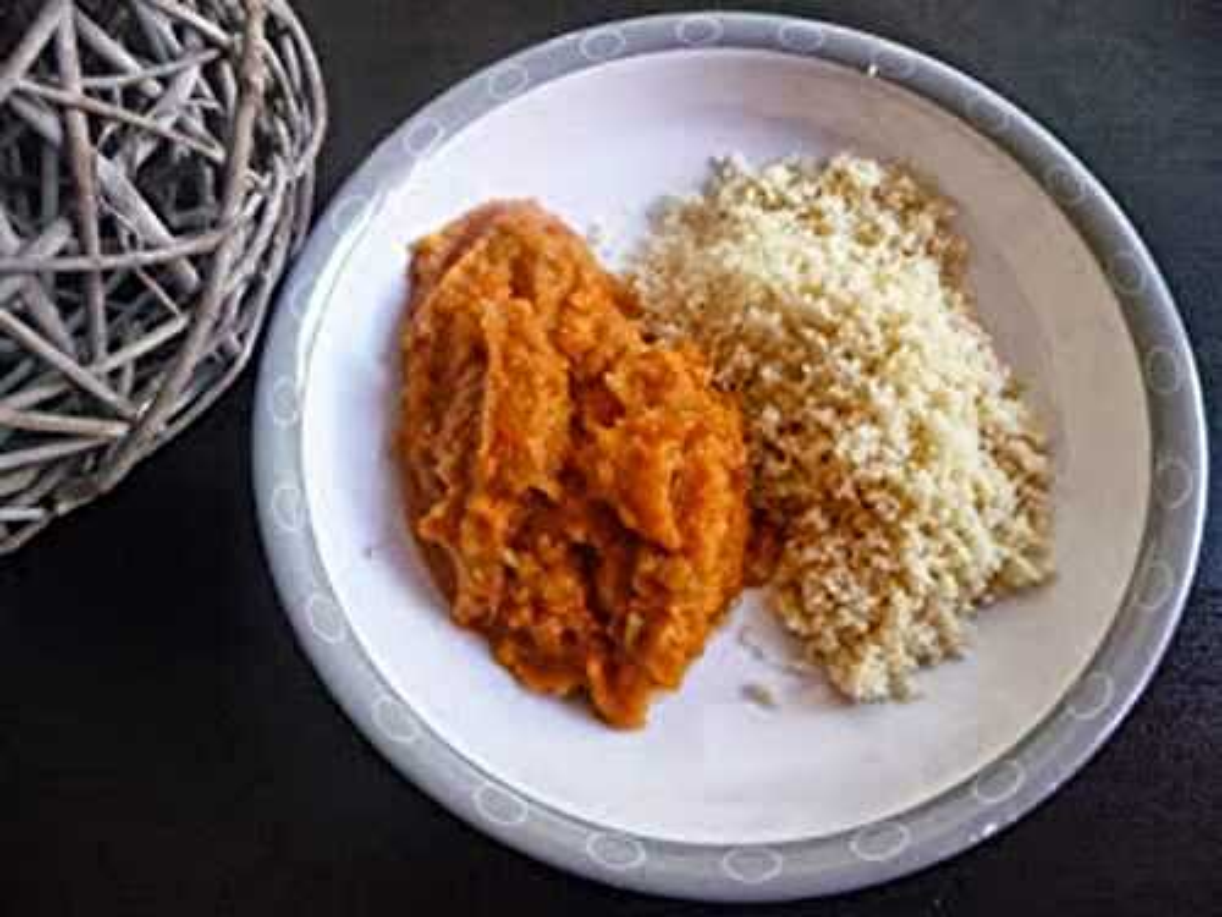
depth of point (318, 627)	0.590 m.
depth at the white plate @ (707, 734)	0.602 m.
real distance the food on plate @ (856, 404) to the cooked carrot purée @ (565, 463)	0.066 m.
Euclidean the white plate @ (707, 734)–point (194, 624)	0.119 m.
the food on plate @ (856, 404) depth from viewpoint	0.606 m.
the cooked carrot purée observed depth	0.607 m.
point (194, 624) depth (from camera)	0.617 m.
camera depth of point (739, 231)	0.641 m.
